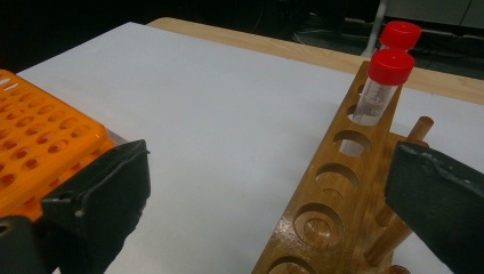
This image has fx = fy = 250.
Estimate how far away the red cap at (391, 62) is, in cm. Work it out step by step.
True size ≈ 2.1 cm
Edges: (381, 84), (398, 50)
Apparent size = √((398 − 381)² + (84 − 50)²) = 38 px
Depth = focal length × true size / apparent size = 250 × 2.1 / 38 = 13.8 cm
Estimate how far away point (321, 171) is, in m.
0.14
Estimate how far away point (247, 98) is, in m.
0.33
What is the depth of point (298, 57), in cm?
44.0
